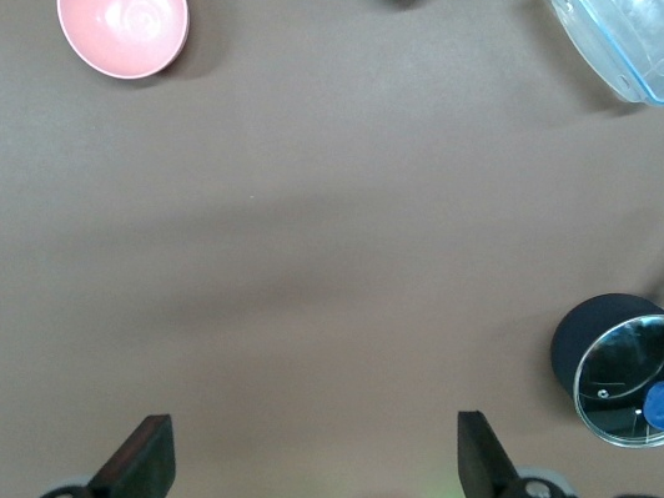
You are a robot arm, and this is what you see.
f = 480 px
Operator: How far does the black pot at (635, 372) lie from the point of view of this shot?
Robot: 0.60 m
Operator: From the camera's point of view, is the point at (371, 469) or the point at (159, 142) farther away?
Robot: The point at (371, 469)
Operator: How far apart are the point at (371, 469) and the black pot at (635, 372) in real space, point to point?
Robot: 0.38 m
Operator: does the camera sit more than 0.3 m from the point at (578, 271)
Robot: Yes
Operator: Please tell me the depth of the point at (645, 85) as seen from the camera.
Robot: 0.47 m
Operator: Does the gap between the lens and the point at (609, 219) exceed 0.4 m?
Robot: Yes
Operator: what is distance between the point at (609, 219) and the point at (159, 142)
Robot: 0.56 m
